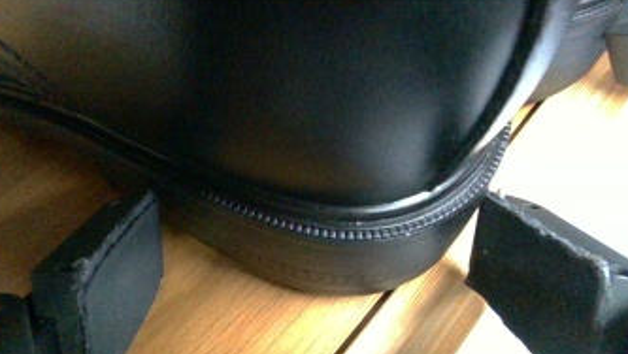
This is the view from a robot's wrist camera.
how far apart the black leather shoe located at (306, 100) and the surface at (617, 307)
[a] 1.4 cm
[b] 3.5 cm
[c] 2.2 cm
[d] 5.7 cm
d

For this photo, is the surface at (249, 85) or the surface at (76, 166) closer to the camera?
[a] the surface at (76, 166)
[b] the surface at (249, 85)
b

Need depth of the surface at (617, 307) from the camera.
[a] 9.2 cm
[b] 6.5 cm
b

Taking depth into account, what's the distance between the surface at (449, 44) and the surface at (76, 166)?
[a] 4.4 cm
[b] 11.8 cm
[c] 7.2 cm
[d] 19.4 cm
b

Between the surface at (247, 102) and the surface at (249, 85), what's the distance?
0.4 cm

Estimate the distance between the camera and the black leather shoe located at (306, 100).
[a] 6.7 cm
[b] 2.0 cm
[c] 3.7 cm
a

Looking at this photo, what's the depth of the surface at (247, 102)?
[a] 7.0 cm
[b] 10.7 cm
a

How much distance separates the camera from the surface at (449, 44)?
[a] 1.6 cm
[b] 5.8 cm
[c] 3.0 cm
b

